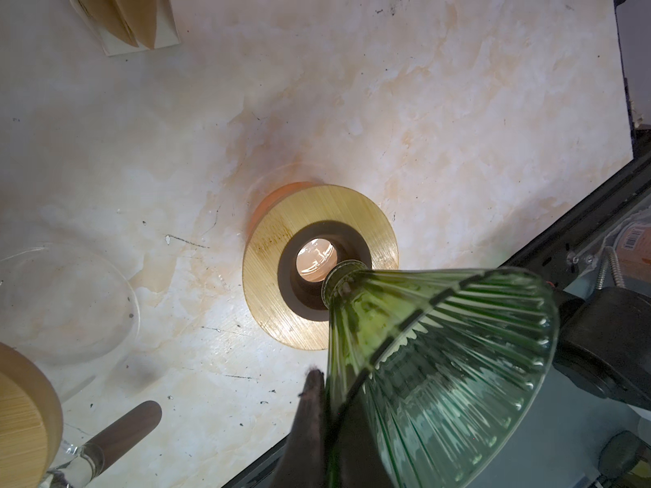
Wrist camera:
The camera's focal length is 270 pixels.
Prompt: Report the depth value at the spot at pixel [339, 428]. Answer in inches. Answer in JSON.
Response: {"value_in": 2.7}

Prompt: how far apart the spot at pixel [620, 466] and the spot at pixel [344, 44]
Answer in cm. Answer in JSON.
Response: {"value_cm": 81.9}

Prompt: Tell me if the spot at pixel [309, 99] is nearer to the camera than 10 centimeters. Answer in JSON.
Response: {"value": false}

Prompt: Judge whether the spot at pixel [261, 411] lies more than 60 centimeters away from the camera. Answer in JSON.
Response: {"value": false}

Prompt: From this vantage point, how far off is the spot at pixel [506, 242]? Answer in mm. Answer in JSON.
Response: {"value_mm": 335}

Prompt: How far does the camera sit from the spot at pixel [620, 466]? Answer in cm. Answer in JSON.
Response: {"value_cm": 52.1}

